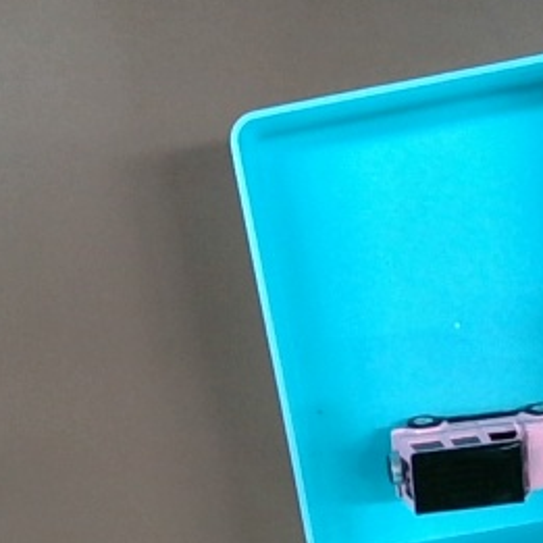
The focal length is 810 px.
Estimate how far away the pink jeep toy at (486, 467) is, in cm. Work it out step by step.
Real size ~ 5.8 cm
Opposite edges: (481, 415), (491, 504)
Size in pixels = sqrt((491 - 481)**2 + (504 - 415)**2) = 90 px
Distance = focal length * real size / size in pixels = 810 * 5.8 / 90 = 52.2 cm
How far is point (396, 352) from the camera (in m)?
0.539
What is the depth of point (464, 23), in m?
0.501
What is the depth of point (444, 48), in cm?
50.4
